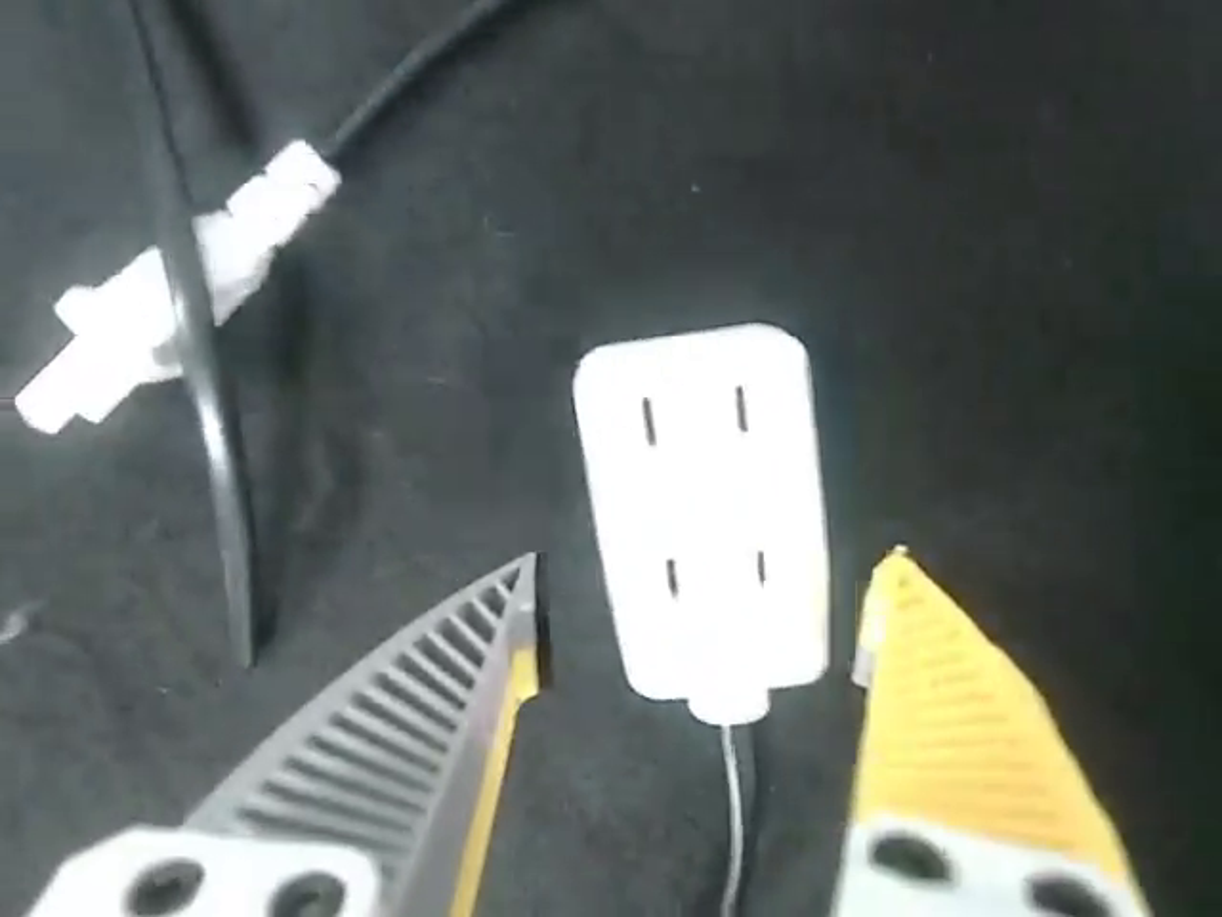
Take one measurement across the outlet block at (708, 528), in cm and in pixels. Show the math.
Actual size ≈ 3.0 cm
Edges: (598, 545), (823, 512)
Apparent size = sqrt((823 - 598)^2 + (545 - 512)^2) = 227 px
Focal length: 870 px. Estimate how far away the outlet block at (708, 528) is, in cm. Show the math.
Distance = focal length * actual size / apparent size = 870 * 3.0 / 227 = 11.5 cm
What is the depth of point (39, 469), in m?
0.141
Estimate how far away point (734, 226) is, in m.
0.125
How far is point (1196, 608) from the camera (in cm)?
13.4
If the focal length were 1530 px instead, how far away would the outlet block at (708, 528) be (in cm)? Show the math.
Distance = focal length * actual size / apparent size = 1530 * 3.0 / 227 = 20.2 cm
